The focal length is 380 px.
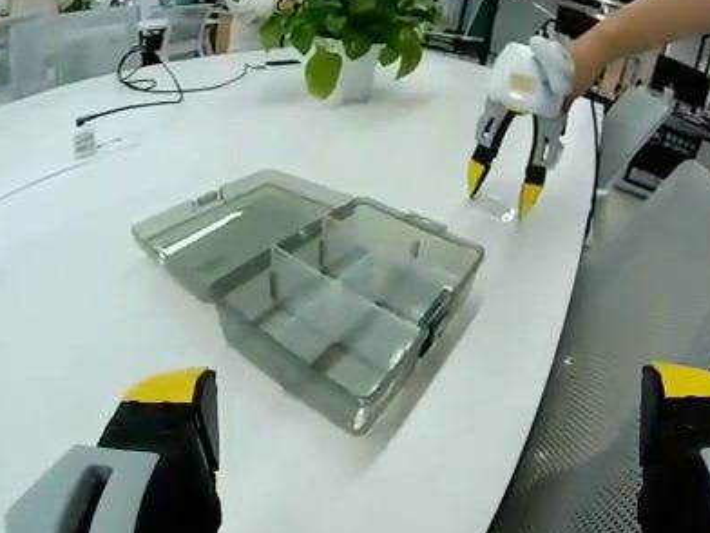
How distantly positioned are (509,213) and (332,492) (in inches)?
14.61

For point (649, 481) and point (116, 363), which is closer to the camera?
point (649, 481)

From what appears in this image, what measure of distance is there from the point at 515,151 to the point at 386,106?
291 millimetres

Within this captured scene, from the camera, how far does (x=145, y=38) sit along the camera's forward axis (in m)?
2.215

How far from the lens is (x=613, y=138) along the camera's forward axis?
3.456 feet

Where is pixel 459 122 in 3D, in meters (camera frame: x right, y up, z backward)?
(0.209, 0.293, -0.717)

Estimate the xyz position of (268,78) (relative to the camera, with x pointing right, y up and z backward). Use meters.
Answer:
(-0.233, 0.457, -0.863)

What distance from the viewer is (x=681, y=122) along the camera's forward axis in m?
1.875

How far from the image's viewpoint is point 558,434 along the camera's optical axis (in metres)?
0.204

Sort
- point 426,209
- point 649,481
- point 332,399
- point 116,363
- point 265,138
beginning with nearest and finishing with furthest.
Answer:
point 649,481 → point 332,399 → point 116,363 → point 426,209 → point 265,138

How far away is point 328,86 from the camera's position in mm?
656

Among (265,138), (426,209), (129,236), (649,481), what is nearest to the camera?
(649,481)

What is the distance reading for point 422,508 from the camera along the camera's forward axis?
6.68 inches

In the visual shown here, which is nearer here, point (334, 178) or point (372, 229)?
point (372, 229)

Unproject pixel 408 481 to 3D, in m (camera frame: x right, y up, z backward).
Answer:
(0.023, -0.118, -0.183)

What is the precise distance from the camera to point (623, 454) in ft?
0.491

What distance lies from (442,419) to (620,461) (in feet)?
0.353

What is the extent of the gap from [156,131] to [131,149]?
3.00 inches

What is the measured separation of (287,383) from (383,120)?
56.6 centimetres

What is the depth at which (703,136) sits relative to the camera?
179.6cm

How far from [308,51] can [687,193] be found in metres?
0.660

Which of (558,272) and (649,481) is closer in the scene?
(649,481)

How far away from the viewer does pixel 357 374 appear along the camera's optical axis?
9.37 inches
